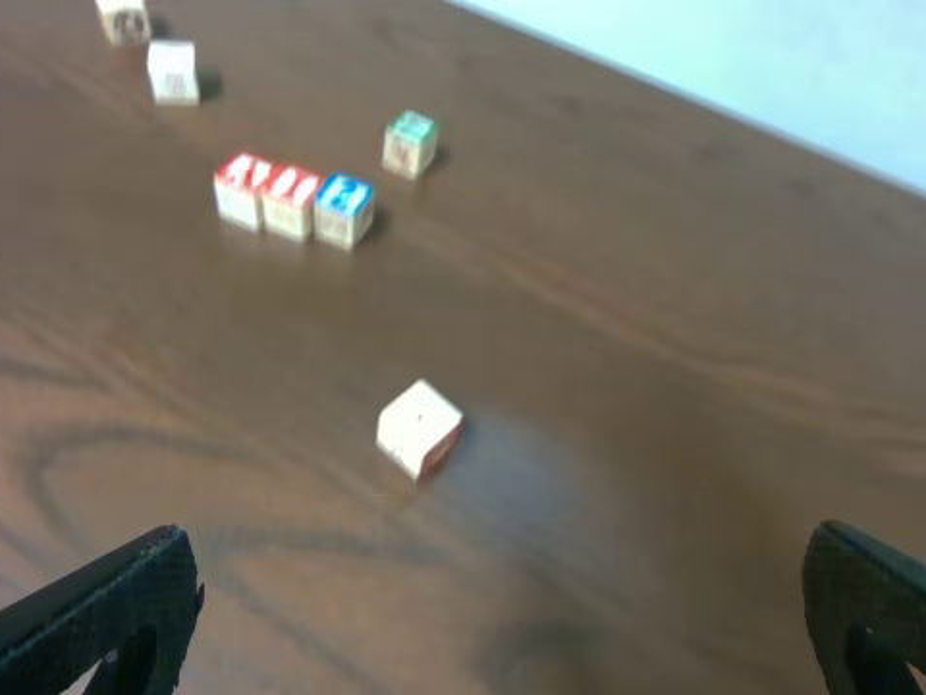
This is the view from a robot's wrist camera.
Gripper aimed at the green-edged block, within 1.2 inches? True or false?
False.
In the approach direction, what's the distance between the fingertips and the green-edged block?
Roughly 15.9 inches.
